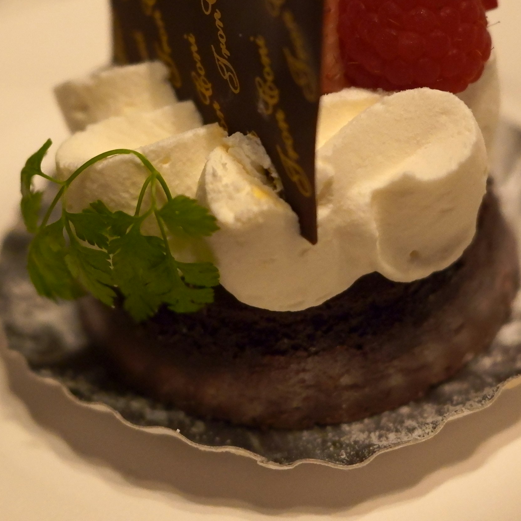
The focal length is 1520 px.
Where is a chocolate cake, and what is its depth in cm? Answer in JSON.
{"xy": [320, 342], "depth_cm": 22.1}
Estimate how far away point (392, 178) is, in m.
0.209
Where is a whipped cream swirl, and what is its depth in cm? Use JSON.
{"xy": [360, 181], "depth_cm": 21.2}
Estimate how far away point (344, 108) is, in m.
0.218
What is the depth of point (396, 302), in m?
0.222
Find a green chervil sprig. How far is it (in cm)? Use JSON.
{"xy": [116, 244], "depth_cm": 21.1}
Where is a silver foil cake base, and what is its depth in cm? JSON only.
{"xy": [355, 444], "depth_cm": 21.7}
